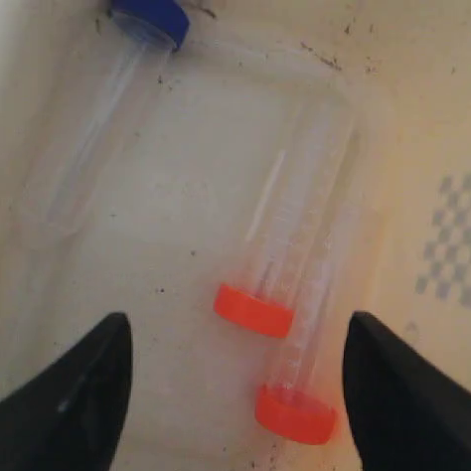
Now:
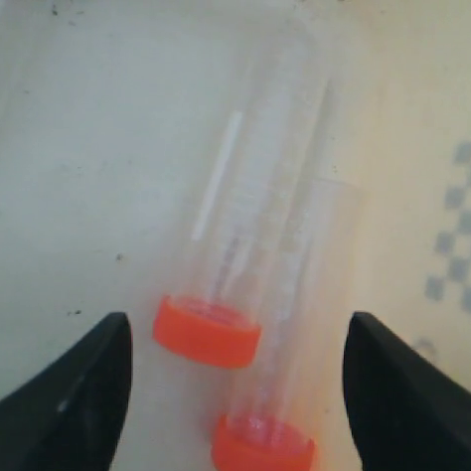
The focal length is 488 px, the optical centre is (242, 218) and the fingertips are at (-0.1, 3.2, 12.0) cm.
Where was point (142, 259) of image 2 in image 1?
[209, 253]
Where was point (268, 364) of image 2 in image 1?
[299, 340]
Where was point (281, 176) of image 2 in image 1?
[313, 199]
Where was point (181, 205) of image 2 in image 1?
[240, 215]
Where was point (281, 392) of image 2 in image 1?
[308, 363]
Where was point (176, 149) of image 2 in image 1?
[238, 175]
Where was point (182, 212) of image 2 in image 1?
[240, 220]
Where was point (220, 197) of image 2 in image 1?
[267, 211]
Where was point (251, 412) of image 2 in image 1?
[284, 376]
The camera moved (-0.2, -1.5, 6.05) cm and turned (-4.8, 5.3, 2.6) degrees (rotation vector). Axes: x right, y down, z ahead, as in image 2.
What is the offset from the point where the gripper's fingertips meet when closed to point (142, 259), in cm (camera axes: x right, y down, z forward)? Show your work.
In image 1: (209, 253)
Lens distortion: small
With the camera's turn undone = (209, 253) rotated by (4.8, -5.3, -2.6) degrees = (164, 215)
Shift in y = 215 − 259 = -44 px
Pixels from centre = 215 − 218 = -3 px
Depth = (focal length × move down − pixels from centre × move ahead) / shift = (488 × (-1.5) − (-3) × 6.05) / (-44) = (-732 − (-18.15)) / (-44) = -713.85 / (-44) = 16.2 cm
Right of the camera = (x − centre x) × depth / focal length = (142 − 242) × 16.2 / 488 = -3.3 cm
Down from the camera = (y − centre y) × depth / focal length = (259 − 218) × 16.2 / 488 = 1.4 cm
From the fingertips = (right, down, depth) − fingertips = (-3.3, 1.4, 16.2) − (-0.1, 3.2, 12.0) = (-3.2, -1.8, 4.2) cm
Is that point where the fingertips would close? no
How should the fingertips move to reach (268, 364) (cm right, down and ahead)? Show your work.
In image 1: (299, 340)
Lens distortion: small
With the camera's turn undone = (299, 340) rotated by (4.8, -5.3, -2.6) degrees = (257, 295)
Shift in y = 295 − 364 = -69 px
Pixels from centre = 295 − 218 = 77 px
Depth = (focal length × move down − pixels from centre × move ahead) / shift = (488 × (-1.5) − 77 × 6.05) / (-69) = (-732 − 465.85) / (-69) = -1197.85 / (-69) = 17.4 cm
Right of the camera = (x − centre x) × depth / focal length = (268 − 242) × 17.4 / 488 = 0.9 cm
Down from the camera = (y − centre y) × depth / focal length = (364 − 218) × 17.4 / 488 = 5.2 cm
From the fingertips = (right, down, depth) − fingertips = (0.9, 5.2, 17.4) − (-0.1, 3.2, 12.0) = (1.0, 2.0, 5.4) cm
Is that point where the fingertips would close? no
